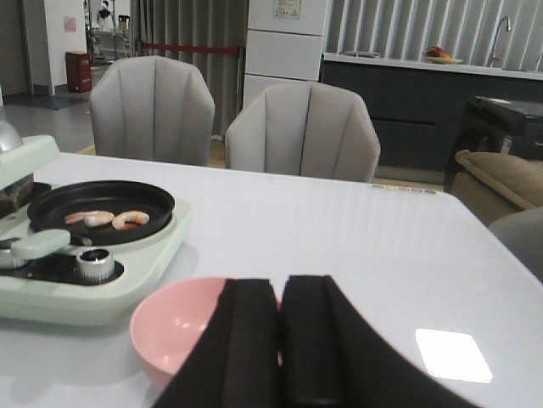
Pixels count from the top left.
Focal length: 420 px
How far does the camera sit from pixel <176, 87>?
A: 1.75 metres
B: 0.80 metres
=> A
What's the camera's distance to pixel <342, 116>?
A: 1.32 metres
B: 0.87 metres
=> A
Farther one, pixel <456, 215> or pixel <183, 218>?
A: pixel <456, 215>
B: pixel <183, 218>
=> A
is pixel <306, 115> closer than 2 metres to the camera
A: No
B: Yes
=> B
